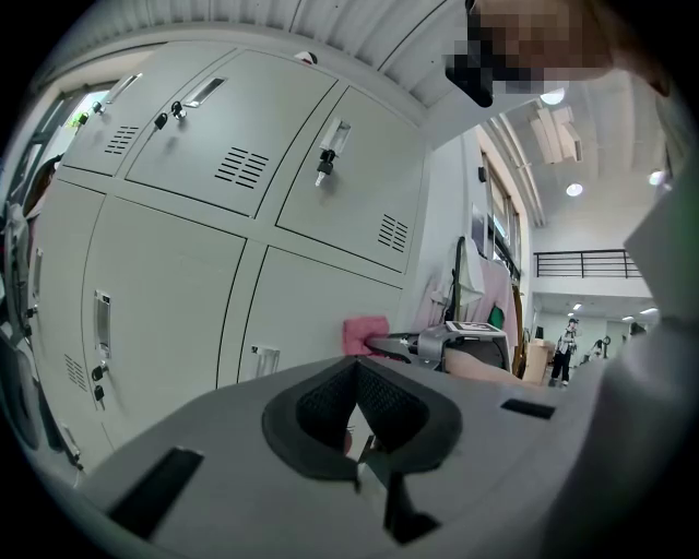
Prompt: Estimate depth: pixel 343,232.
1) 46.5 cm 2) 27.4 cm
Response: 2

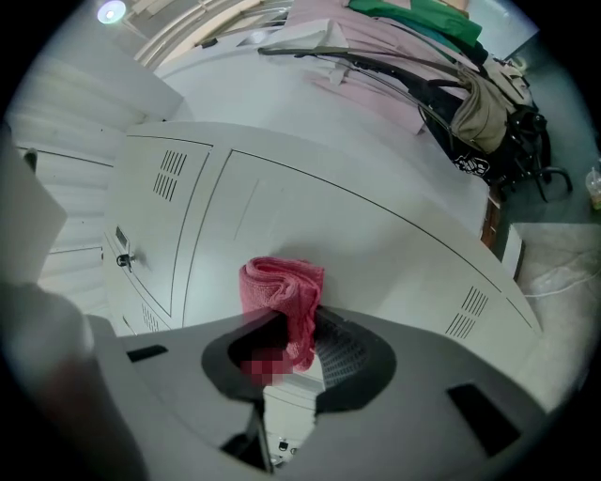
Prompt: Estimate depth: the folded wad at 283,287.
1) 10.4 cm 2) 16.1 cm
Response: 1

